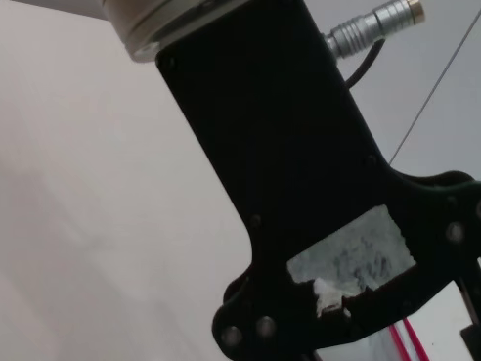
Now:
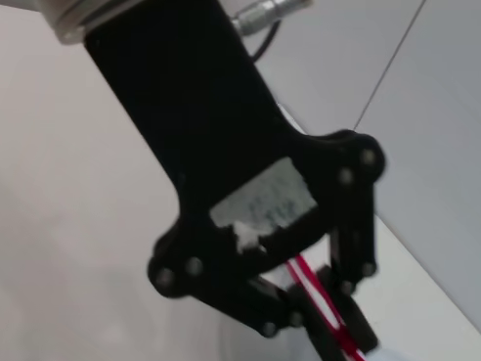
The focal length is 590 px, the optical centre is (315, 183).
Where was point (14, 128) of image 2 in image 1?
[67, 130]
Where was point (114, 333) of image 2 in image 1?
[163, 339]
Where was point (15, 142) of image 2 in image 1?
[68, 144]
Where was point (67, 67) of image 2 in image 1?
[119, 69]
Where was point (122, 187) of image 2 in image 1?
[171, 191]
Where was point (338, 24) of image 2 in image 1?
hidden
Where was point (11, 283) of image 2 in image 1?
[64, 286]
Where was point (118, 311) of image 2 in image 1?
[167, 317]
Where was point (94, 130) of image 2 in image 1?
[144, 133]
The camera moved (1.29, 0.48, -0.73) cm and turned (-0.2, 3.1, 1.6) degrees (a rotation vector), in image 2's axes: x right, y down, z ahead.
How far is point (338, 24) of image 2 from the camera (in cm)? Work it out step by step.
Same point in image 1: hidden, so can't triangulate
Estimated depth: about 64.5 cm
